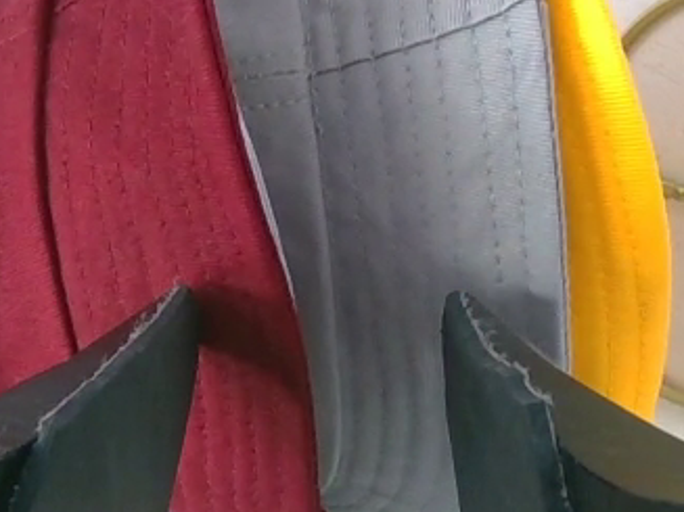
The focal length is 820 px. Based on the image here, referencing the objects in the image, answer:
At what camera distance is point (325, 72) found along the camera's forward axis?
0.16 meters

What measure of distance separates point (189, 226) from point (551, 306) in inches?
2.54

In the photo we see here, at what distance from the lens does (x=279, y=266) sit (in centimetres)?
13.8

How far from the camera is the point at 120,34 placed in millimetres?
151

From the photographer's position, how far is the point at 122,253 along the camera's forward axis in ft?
0.50

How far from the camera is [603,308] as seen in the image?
146 millimetres

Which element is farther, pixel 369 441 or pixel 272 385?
pixel 369 441

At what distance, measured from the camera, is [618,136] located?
0.440 ft

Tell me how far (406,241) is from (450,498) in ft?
0.19

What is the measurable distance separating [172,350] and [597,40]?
3.32 inches

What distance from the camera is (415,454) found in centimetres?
16.7

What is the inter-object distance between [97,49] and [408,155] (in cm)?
6.3

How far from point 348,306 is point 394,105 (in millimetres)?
39

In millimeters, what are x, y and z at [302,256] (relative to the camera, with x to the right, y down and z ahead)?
(-7, 0, 156)

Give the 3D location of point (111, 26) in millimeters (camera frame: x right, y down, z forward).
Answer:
(-43, -43, 153)

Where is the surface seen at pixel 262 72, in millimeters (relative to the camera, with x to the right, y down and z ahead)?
(-15, -36, 157)

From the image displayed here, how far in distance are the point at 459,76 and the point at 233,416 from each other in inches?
2.92

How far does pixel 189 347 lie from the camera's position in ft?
0.46

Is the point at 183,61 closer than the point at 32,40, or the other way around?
the point at 183,61

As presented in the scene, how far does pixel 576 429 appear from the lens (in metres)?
0.09

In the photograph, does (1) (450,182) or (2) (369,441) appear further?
(2) (369,441)
